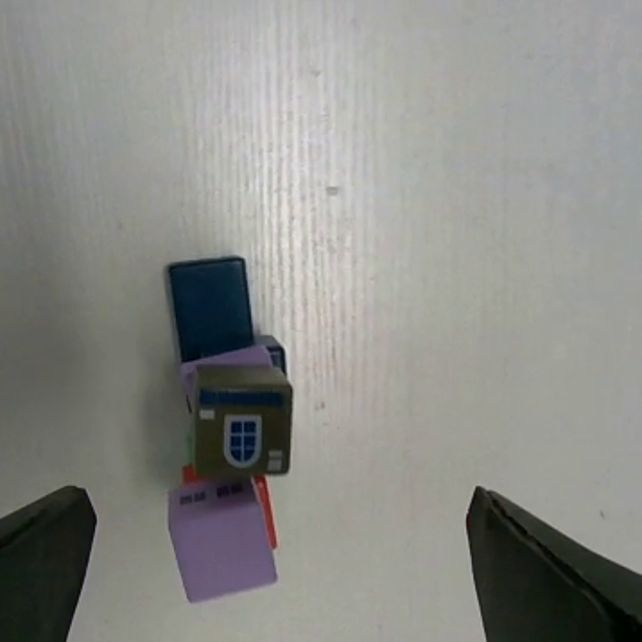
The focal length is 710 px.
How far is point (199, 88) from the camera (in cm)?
26.4
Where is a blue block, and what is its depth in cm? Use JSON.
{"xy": [207, 289], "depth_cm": 27.2}
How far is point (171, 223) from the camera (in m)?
0.276
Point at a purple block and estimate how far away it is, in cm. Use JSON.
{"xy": [219, 531], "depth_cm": 22.0}
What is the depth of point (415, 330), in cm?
30.7
